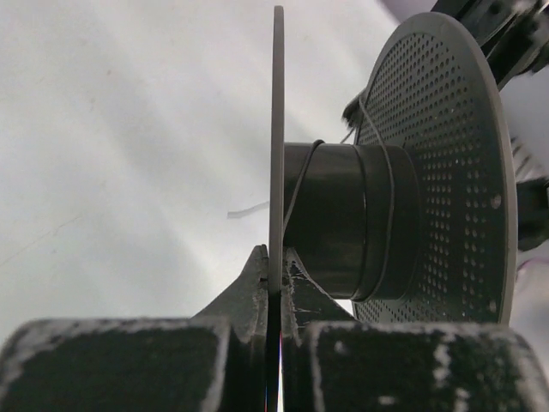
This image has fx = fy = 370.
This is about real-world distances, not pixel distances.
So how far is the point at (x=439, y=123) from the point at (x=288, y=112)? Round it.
~44 centimeters
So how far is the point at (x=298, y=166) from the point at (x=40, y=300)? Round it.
~32 centimeters
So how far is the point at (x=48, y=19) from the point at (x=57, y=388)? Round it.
~56 centimeters
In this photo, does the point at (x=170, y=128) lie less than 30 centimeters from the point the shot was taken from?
no
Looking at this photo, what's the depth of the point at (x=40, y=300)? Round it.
~35 centimeters
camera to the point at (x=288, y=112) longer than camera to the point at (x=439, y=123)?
yes
